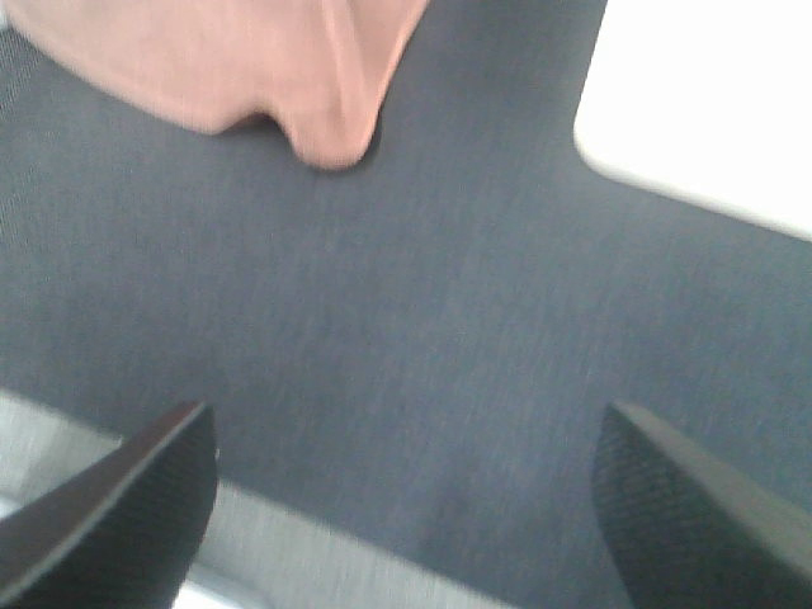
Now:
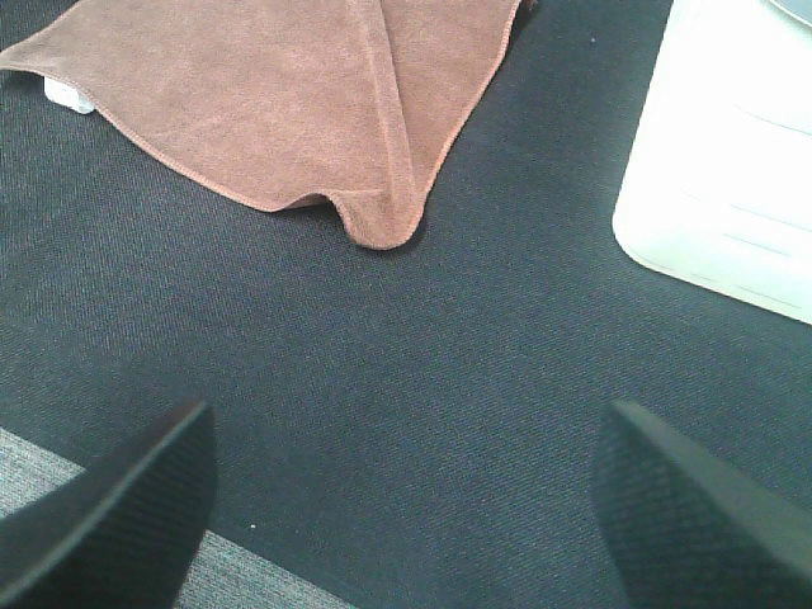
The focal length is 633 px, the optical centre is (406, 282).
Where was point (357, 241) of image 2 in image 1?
[306, 160]
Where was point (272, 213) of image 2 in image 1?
[213, 136]
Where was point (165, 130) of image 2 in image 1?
[89, 42]
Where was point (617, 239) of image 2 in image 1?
[577, 145]
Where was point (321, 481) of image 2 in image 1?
[284, 410]
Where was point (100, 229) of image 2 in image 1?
[28, 159]
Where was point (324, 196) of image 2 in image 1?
[267, 114]
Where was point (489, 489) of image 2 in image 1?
[451, 406]
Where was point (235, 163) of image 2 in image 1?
[168, 78]
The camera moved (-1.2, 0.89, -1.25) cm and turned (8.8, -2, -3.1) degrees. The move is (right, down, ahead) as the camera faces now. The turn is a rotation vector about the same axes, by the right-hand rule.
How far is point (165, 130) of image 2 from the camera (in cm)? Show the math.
In image 1: (89, 42)
Lens distortion: small
With the camera's turn undone = (89, 42) rotated by (-8.8, 2, 3.1) degrees = (140, 136)
Disparity in x = 140 − 165 = -25 px
Pixels from centre = 140 − 406 = -266 px
Depth = (focal length × move right − pixels from centre × move ahead) ÷ disparity = (633 × (-1.2) − (-266) × (-1.25)) ÷ (-25) = (-759.6 − 332.5) ÷ (-25) = -1092.1 ÷ (-25) = 43.7 cm
